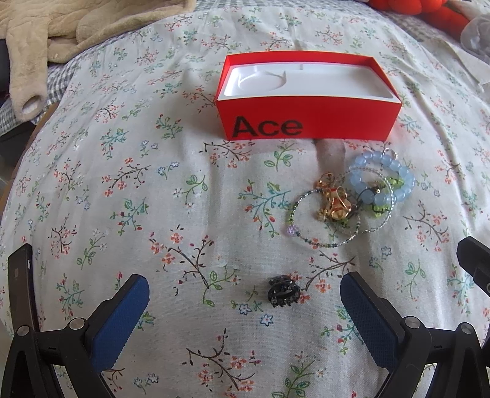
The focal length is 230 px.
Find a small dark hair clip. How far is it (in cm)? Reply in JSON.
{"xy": [284, 292], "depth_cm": 15.3}
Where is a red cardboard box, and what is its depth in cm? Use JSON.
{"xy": [269, 94], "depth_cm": 17.8}
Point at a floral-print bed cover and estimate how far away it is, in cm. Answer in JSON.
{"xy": [131, 181], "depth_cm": 21.9}
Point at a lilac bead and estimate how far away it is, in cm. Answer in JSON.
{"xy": [291, 230], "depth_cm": 18.4}
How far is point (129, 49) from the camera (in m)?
0.376
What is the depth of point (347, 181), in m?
0.197
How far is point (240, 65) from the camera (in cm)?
23.0
